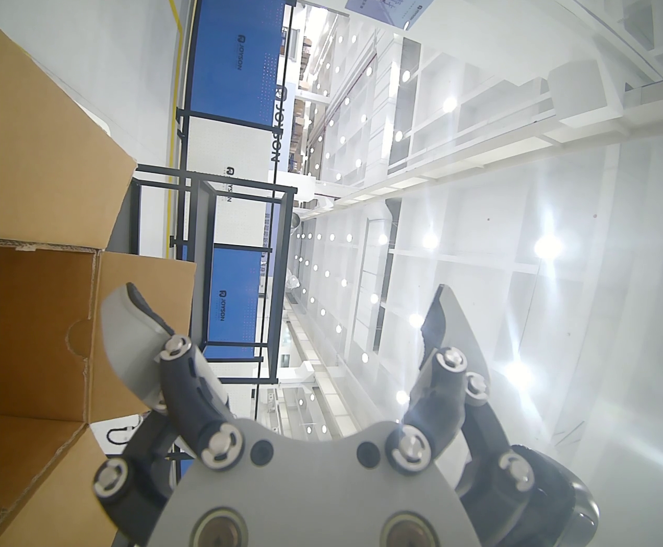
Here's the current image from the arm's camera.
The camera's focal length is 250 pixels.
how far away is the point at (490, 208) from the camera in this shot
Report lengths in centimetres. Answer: 407.7 centimetres
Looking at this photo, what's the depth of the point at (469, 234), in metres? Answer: 4.263 metres
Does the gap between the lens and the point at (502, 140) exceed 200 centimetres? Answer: yes
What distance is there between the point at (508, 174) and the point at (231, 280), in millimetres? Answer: 4394 millimetres
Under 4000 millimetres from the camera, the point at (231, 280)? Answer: yes
